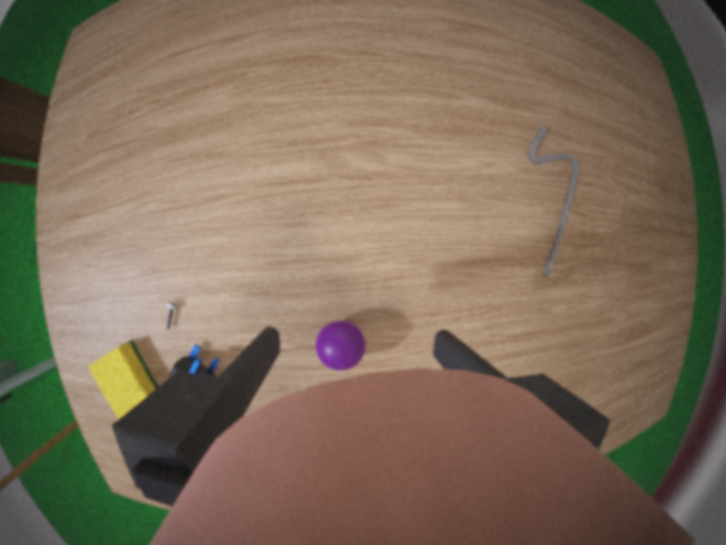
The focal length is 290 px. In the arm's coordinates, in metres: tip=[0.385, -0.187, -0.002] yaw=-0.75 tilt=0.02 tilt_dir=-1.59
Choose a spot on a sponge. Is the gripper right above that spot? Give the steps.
Sponge: pixel (122, 377)
Spot straight below the gripper: (351, 310)
Gap right in the image ≈ -0.225 m
Gap up in the image ≈ -0.073 m
Image right, in the arm's axes = (cos(yaw), sin(yaw)) = (cos(-0.75), sin(-0.75)) = (0.732, -0.682)
Image up, in the arm's axes = (-sin(yaw), cos(yaw)) = (0.682, 0.732)
Move = gap right · image right + gap up · image up = -0.225 · (0.732, -0.682) + (-0.073) · (0.682, 0.732) = (-0.214, 0.100) m
Target = tip + move = (0.385, -0.187) + (-0.214, 0.100) = (0.171, -0.087) m
Length of the move = √((-0.214)² + 0.100²) = 0.236 m
Lined up (within 0.02 m)? 0.236 ≥ 0.02, so no
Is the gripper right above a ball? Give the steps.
Ball: pixel (340, 345)
Spot straight below the gripper: (351, 310)
Gap right in the image ≈ -0.009 m
Gap up in the image ≈ -0.018 m
Image right, in the arm's axes = (cos(yaw), sin(yaw)) = (cos(-0.75), sin(-0.75)) = (0.732, -0.682)
Image up, in the arm's axes = (-sin(yaw), cos(yaw)) = (0.682, 0.732)
Move = gap right · image right + gap up · image up = -0.009 · (0.732, -0.682) + (-0.018) · (0.682, 0.732) = (-0.019, -0.007) m
Target = tip + move = (0.385, -0.187) + (-0.019, -0.007) = (0.366, -0.194) m
Length of the move = √((-0.019)² + (-0.007)²) = 0.02025 m
Lined up (within 0.02 m)? 0.02025 ≥ 0.02, so no
